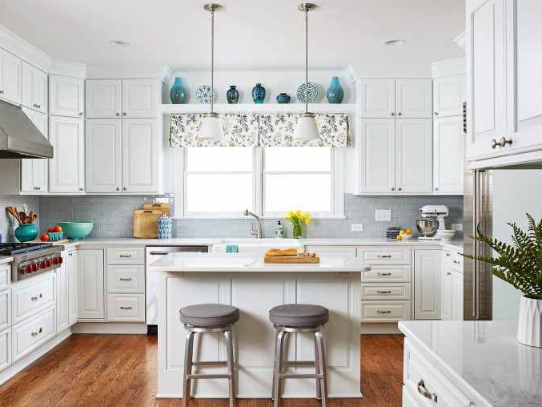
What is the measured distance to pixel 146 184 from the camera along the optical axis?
5.34 meters

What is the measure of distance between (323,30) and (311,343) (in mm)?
2588

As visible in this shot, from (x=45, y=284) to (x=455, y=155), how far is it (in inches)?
165

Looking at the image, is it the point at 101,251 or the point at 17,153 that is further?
the point at 101,251

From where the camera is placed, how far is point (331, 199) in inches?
227

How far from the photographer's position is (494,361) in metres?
1.52

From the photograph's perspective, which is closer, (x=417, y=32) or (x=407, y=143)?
(x=417, y=32)

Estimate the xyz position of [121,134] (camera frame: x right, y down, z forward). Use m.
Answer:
(-1.61, -0.74, 5.31)

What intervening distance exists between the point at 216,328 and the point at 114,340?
2299mm

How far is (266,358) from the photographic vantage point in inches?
134

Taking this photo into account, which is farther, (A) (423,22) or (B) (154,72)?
(B) (154,72)

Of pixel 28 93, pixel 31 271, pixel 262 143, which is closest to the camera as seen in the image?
pixel 31 271

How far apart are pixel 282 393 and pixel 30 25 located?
138 inches

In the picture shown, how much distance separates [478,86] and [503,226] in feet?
2.61

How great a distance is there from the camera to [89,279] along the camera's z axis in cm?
503

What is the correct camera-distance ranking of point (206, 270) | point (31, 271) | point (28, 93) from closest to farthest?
1. point (206, 270)
2. point (31, 271)
3. point (28, 93)

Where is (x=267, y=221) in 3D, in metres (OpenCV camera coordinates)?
(-0.04, 0.21, 5.70)

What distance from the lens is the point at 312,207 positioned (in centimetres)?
578

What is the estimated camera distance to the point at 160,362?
3.40 metres

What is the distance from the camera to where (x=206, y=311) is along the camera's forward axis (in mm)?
3094

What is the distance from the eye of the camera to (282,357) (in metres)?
3.16

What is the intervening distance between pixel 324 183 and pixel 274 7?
2.47 m

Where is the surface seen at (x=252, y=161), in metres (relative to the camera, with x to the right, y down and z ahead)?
(-0.21, -0.49, 5.75)
